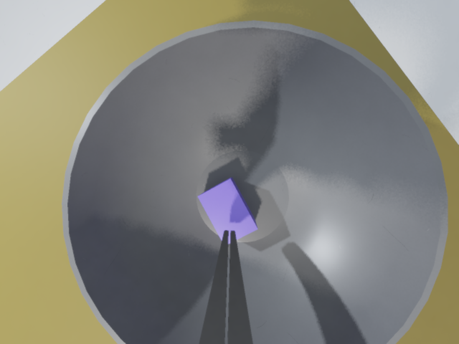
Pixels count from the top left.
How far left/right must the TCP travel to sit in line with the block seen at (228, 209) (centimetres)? Left 0.1 cm
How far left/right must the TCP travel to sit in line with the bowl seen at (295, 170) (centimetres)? Right 4.9 cm
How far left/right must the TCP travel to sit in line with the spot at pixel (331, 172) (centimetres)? Right 6.9 cm
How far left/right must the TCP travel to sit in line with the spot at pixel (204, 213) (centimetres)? Left 2.0 cm
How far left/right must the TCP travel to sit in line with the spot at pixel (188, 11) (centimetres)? Left 3.4 cm
